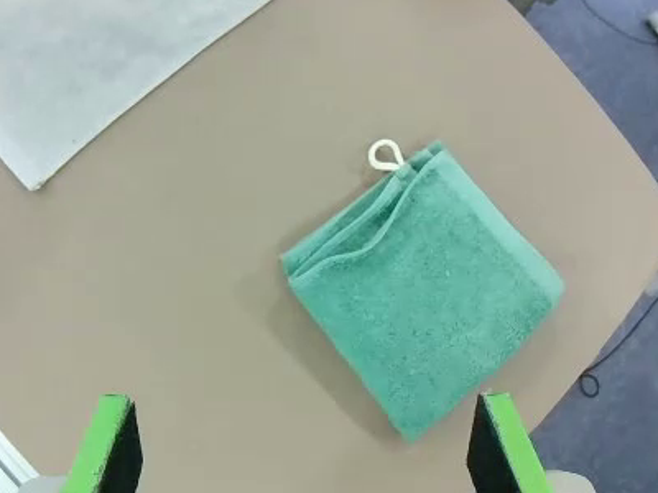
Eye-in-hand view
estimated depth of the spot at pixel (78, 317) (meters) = 0.435
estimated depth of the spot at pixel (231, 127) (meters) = 0.475
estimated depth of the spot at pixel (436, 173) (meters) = 0.477
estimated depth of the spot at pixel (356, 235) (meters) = 0.460
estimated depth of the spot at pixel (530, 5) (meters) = 1.533
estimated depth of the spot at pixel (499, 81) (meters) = 0.528
